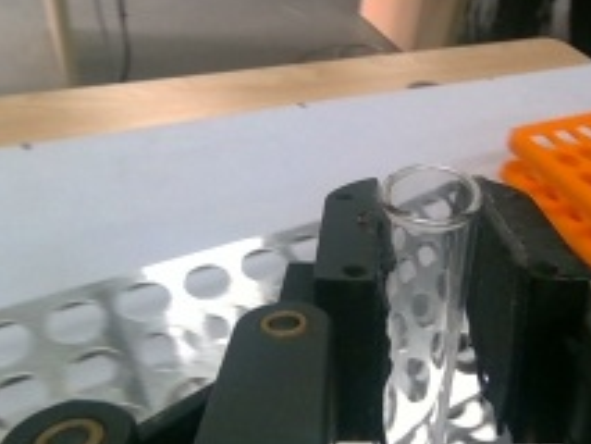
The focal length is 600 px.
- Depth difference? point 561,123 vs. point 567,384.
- Approx. 330 mm
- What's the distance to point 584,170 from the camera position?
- Approx. 362 mm
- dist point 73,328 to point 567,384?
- Approx. 174 mm
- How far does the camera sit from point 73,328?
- Approx. 211 mm
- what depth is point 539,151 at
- Approx. 375 mm
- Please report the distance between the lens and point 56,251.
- Approx. 342 mm
